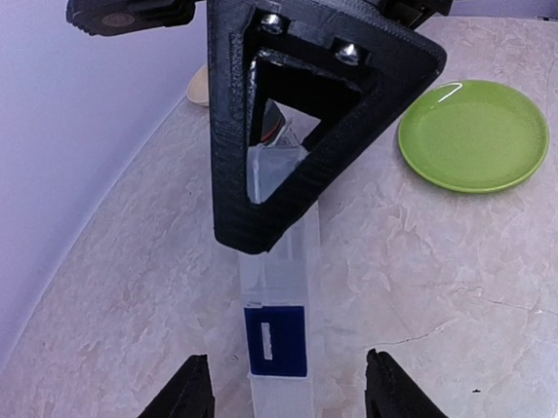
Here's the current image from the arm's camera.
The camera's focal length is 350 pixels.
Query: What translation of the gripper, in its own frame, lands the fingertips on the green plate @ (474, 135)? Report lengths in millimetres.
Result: Right by 183 millimeters, then up by 13 millimeters, then forward by 227 millimeters.
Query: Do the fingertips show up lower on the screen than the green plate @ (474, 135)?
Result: Yes.
